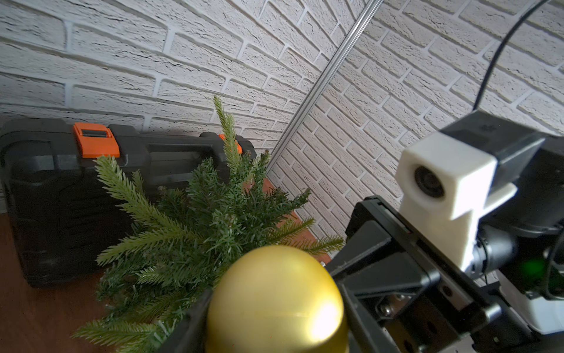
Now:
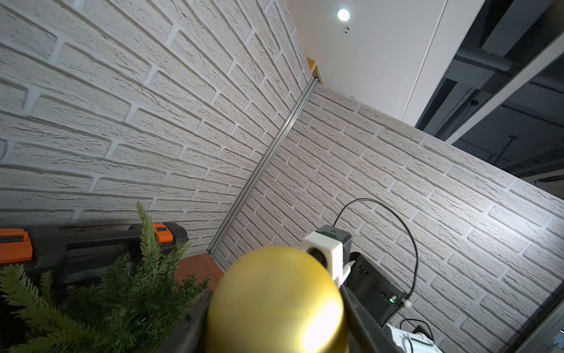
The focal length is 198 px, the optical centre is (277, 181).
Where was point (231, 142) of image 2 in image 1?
[297, 38]
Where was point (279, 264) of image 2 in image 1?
moved
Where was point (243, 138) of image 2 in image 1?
[310, 32]
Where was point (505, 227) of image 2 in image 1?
out of view
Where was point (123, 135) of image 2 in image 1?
[179, 20]
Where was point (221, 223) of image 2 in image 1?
[275, 144]
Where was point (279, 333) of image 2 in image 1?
moved
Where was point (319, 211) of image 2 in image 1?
[394, 133]
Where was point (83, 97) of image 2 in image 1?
out of view
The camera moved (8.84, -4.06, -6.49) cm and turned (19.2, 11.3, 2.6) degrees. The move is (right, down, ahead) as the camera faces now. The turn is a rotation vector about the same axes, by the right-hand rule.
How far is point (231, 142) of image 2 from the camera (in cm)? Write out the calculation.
Match in image 1: (297, 38)
Lens distortion: small, but non-square pixels can throw off triangulation
Estimated depth ≈ 74.0 cm
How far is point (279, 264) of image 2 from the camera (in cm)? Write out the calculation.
Match in image 1: it moved, so can't triangulate
Estimated depth ≈ 8.4 cm
